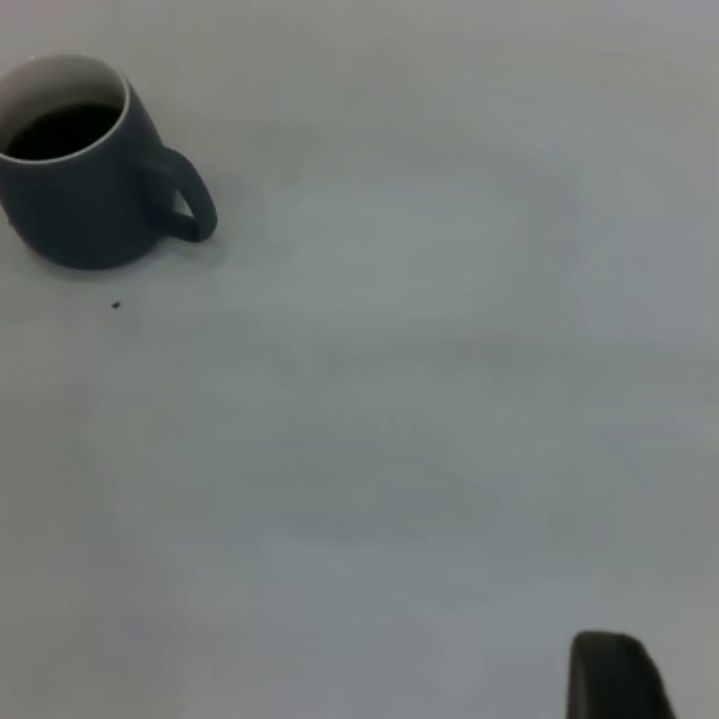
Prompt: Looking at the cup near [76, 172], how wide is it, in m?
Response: 0.083 m.

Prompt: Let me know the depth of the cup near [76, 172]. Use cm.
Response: 46.0 cm.

